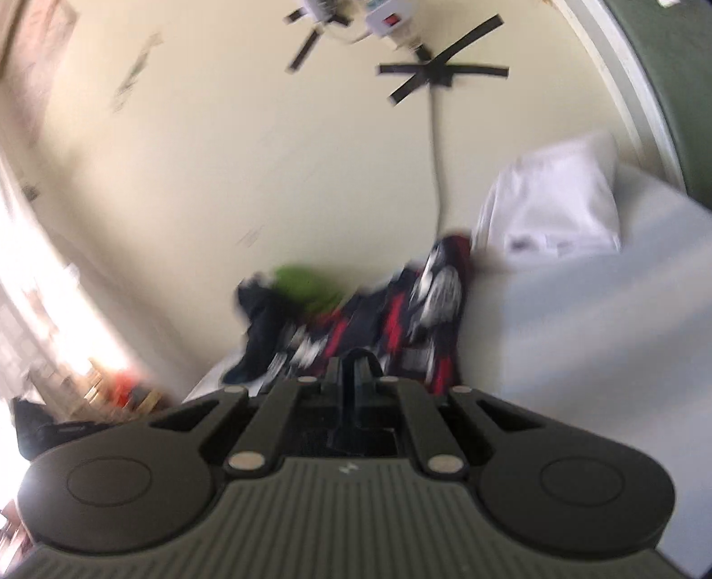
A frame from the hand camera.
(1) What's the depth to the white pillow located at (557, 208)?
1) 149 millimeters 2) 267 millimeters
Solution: 2
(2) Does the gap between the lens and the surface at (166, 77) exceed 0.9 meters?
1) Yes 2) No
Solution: 2
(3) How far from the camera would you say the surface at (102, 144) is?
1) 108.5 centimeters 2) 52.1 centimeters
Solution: 2
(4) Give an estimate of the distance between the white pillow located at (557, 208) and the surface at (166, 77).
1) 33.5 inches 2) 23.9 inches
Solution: 2
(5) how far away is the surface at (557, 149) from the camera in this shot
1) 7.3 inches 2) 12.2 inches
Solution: 2
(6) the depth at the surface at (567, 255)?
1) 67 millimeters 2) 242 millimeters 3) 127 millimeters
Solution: 2
